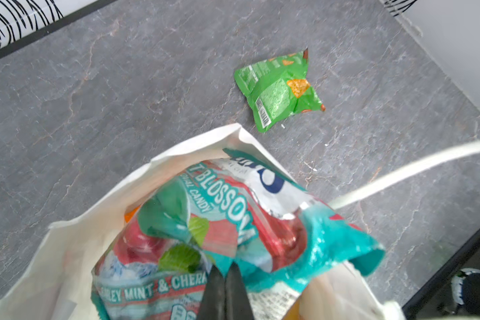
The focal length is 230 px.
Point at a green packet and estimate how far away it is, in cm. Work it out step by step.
Pixel: (280, 93)
Opposite edges: (247, 102), (307, 80)
Span in the image = sqrt((307 - 247)^2 + (102 - 80)^2) = 64 px
True span: about 10.2 cm
Depth = focal length * true span / span in the image = 230 * 10.2 / 64 = 36.7 cm
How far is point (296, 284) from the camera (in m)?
0.09
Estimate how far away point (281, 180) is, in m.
0.10
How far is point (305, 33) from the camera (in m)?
0.46
